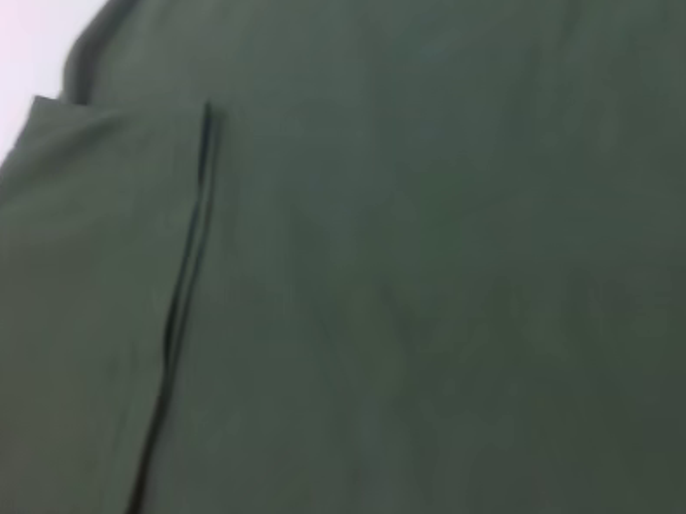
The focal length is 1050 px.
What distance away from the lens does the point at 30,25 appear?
0.560 m

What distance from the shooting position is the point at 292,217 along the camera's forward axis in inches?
15.52

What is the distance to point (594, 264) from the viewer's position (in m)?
0.325

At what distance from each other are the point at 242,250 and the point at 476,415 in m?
0.123

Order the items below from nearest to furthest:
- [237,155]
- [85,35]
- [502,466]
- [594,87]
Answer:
[502,466], [594,87], [237,155], [85,35]

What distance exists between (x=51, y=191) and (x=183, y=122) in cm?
6.2

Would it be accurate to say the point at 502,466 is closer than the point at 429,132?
Yes

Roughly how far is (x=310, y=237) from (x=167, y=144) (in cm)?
9.3

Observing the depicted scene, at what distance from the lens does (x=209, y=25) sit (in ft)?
1.582

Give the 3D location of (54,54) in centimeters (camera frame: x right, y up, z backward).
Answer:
(-14.1, 9.9, -53.5)

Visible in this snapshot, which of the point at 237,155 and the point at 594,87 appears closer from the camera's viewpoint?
the point at 594,87

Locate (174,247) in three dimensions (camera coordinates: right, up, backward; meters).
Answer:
(-0.064, 0.004, -0.410)

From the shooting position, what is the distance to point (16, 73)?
1.766ft

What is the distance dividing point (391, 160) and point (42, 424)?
15.6cm

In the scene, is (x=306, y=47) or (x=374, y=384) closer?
(x=374, y=384)

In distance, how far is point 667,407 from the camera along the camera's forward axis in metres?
0.288

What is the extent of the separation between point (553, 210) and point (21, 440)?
0.669ft

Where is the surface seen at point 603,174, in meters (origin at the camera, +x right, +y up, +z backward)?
(0.086, 0.027, -0.343)

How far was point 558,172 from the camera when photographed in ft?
1.155

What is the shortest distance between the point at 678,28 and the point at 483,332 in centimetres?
13.2

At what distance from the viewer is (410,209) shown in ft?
1.222

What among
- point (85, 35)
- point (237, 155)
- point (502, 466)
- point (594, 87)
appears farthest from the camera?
point (85, 35)

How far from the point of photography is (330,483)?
0.324 metres
